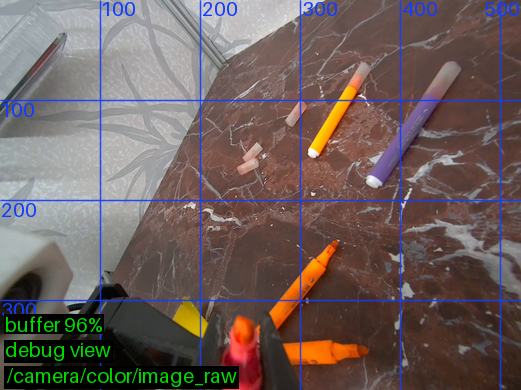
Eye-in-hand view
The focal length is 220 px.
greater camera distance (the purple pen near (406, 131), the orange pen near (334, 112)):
orange pen
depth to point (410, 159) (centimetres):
22.9
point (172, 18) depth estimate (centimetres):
64.7
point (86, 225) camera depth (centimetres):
54.0
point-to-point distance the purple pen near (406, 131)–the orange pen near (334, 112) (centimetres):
9.3
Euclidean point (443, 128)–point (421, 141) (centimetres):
1.9
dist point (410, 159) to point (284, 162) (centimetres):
15.1
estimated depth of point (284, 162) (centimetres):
33.3
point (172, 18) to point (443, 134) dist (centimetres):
75.9
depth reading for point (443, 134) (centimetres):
22.3
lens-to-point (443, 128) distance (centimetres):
22.5
